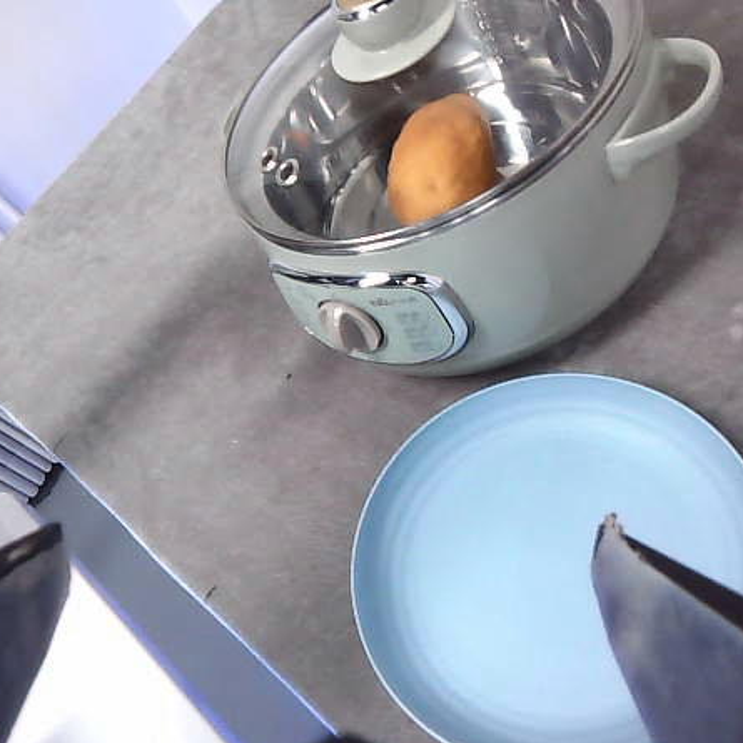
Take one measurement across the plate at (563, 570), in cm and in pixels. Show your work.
Actual size ≈ 20.0 cm
Edge pixels: (425, 730), (684, 405)
Size in the image = sqrt((684 - 425)^2 + (730 - 405)^2) = 416 px
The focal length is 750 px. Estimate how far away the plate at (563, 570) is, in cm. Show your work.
Depth = focal length * actual size / size in the image = 750 * 20.0 / 416 = 36.1 cm
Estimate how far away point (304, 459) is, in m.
0.492
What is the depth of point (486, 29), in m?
0.454
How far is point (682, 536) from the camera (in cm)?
35.8
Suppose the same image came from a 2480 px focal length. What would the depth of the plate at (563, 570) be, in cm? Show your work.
Depth = focal length * actual size / size in the image = 2480 * 20.0 / 416 = 119.2 cm
